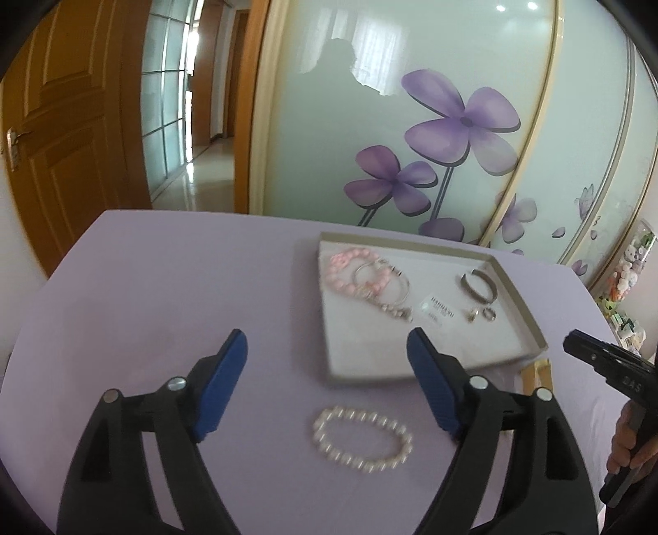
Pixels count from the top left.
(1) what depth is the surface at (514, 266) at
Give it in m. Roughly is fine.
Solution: The camera is 0.41m from the surface at (514, 266).
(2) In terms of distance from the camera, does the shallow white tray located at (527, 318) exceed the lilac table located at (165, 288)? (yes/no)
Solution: Yes
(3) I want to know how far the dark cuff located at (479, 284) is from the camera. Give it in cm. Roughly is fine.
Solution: Approximately 34cm.
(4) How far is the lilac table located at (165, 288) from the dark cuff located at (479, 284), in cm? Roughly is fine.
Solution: I get 43cm.
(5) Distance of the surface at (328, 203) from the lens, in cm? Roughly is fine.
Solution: The depth is 73cm.
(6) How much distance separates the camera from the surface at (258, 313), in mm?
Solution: Roughly 241mm.
